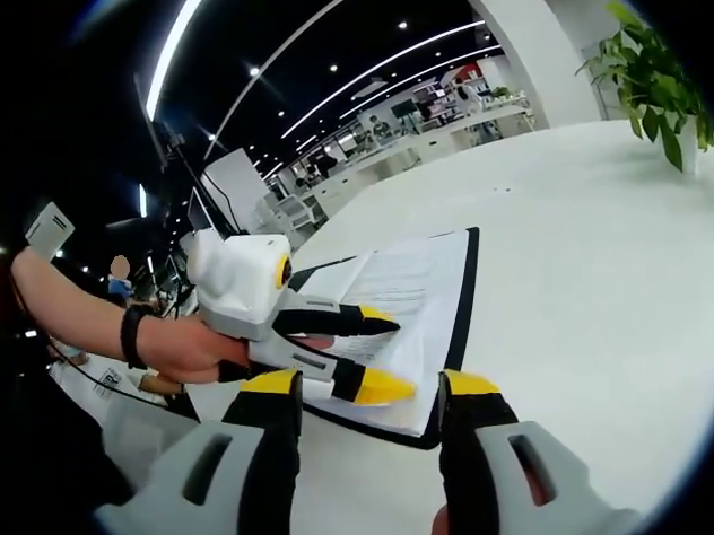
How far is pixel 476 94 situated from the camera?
2.933 m

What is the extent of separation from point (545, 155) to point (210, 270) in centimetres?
71.5

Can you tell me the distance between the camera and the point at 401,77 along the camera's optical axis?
4.663m

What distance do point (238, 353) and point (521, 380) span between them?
22.0 centimetres

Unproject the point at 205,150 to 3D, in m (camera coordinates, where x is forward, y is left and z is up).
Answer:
(3.496, 2.922, 2.237)

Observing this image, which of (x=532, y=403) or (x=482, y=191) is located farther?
(x=482, y=191)

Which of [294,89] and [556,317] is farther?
[294,89]

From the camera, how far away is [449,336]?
0.208 metres

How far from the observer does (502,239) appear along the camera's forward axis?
286 millimetres

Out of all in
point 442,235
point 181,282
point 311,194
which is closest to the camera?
point 442,235

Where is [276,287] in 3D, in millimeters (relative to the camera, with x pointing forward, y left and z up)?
(164, 58, -14)

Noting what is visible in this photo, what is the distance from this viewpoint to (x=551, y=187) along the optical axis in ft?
1.004

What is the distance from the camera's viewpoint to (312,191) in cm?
334.1

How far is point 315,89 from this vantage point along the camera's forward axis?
3.987 meters

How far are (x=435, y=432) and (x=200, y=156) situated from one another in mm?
5152

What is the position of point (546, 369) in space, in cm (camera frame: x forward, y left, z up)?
(12.9, -14.5, -7.9)

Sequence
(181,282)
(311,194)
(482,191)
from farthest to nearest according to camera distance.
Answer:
(311,194) → (181,282) → (482,191)

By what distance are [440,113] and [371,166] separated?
7.199 feet

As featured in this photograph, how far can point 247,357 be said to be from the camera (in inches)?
6.32

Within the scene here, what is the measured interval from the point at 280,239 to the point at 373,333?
0.138m

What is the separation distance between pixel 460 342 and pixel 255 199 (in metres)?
4.883

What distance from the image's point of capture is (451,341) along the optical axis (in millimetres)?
209

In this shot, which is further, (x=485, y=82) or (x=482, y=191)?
(x=485, y=82)
